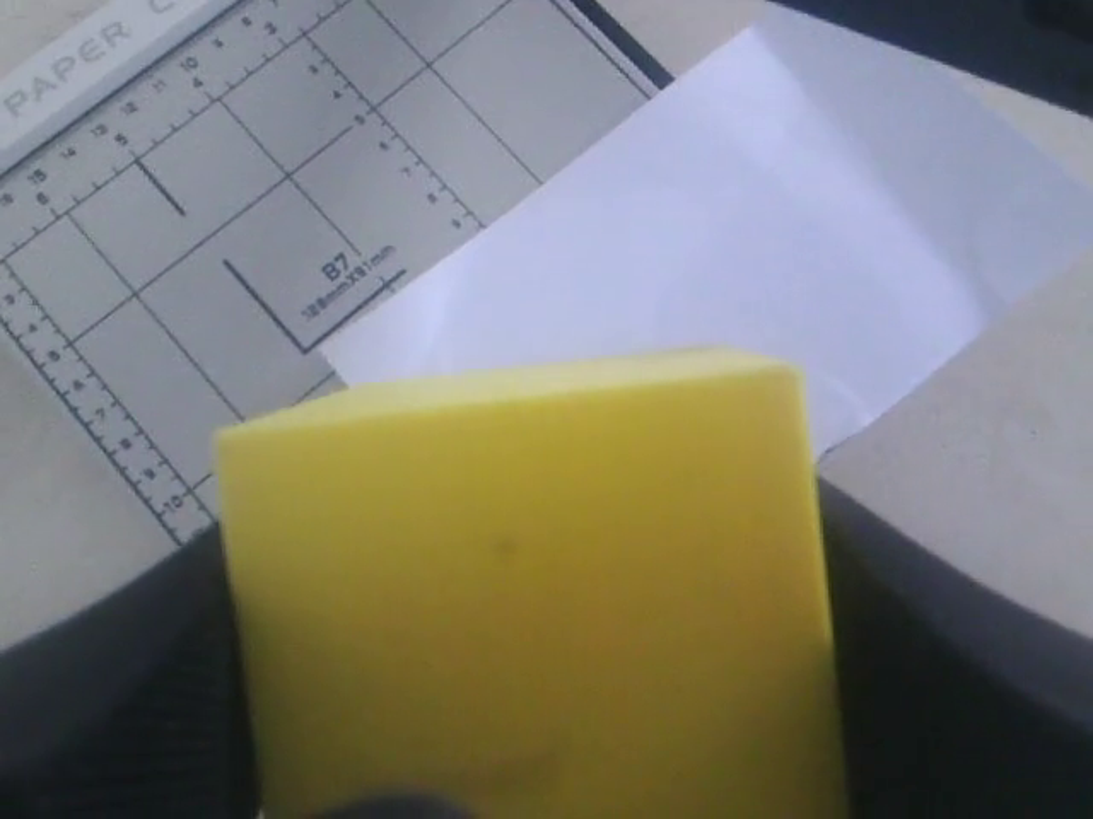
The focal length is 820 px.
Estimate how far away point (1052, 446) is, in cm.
25.2
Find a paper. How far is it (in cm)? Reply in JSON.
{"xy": [813, 203], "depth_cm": 22.6}
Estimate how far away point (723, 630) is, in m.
0.088
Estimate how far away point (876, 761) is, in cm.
8.8
